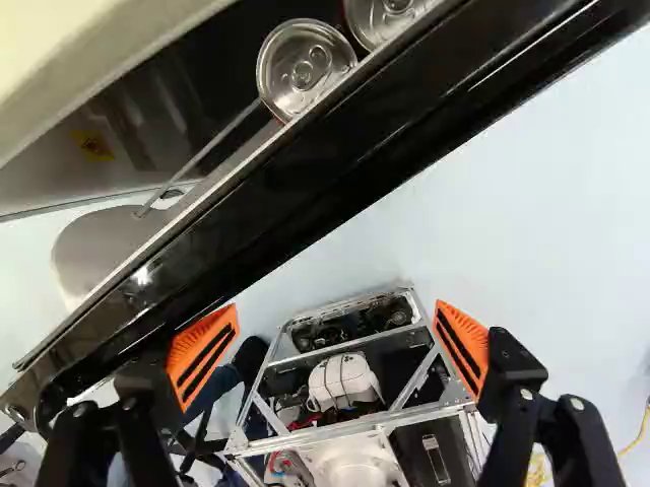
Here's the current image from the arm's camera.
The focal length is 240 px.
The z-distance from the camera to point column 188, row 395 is 4.8 inches.
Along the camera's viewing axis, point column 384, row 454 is 19.4 inches out.
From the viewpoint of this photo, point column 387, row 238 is 35.4 inches away.
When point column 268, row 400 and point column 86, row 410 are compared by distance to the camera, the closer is point column 86, row 410.
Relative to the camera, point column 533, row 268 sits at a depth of 35.7 inches.
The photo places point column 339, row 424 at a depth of 19.8 inches.
